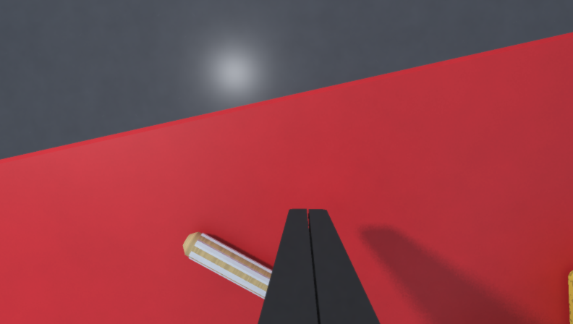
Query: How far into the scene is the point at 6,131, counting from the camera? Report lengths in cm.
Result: I'd estimate 111.7 cm.
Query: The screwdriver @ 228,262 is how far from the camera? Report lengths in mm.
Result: Roughly 176 mm.
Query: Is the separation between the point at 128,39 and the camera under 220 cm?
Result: yes
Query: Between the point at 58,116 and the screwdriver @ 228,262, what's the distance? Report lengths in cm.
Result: 112.5 cm or so.
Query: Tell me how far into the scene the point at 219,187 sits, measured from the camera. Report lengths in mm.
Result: The camera is 184 mm from the point at 219,187.
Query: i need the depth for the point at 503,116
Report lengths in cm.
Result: The depth is 17.2 cm.
